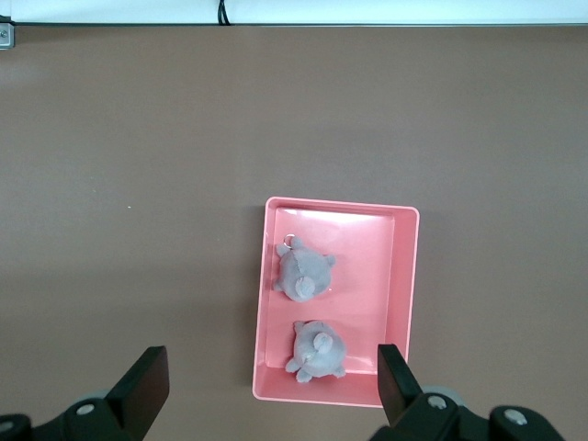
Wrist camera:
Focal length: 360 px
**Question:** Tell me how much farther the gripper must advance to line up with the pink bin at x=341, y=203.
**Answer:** 406 mm in the pointing direction.

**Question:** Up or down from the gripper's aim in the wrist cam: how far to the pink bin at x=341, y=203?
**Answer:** Roughly 42 mm up.

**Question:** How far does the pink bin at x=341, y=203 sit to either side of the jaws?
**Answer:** It comes to 86 mm right.

